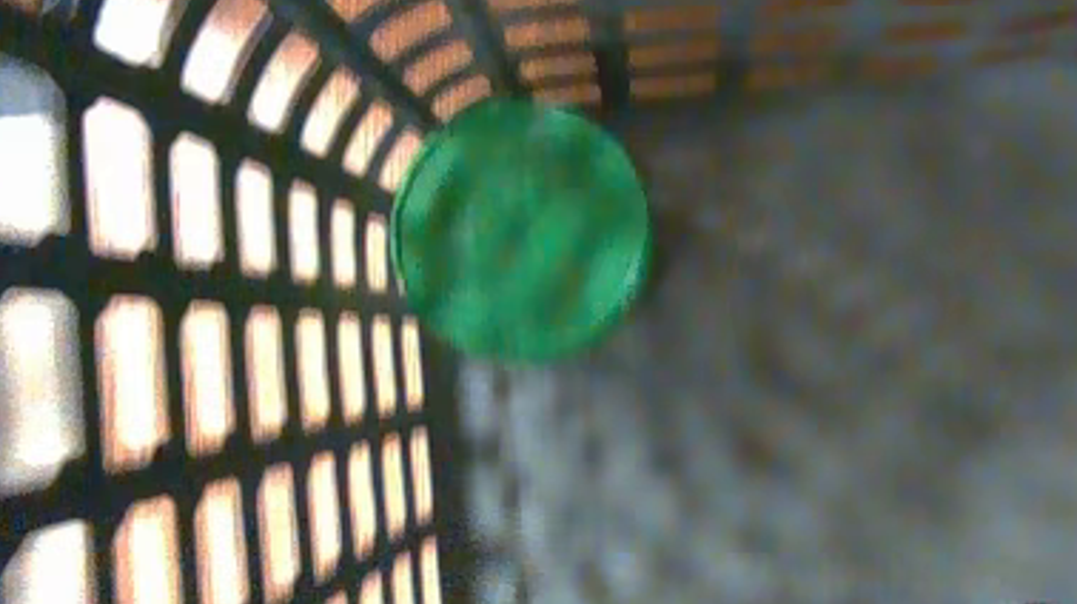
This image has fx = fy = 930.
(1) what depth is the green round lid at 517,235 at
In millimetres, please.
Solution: approx. 235 mm
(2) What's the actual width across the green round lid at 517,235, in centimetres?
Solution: approx. 6.5 cm
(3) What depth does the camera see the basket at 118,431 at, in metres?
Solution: approx. 0.155 m
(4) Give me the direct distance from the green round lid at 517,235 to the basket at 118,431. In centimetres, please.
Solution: approx. 10.7 cm
